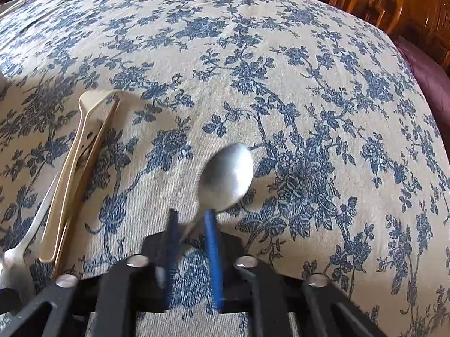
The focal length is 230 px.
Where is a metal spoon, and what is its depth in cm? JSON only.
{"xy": [227, 176], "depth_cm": 13.2}
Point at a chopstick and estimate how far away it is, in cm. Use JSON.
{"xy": [79, 195], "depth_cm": 13.6}
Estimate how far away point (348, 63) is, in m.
0.221
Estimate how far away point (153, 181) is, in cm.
14.3
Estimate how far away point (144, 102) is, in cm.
17.9
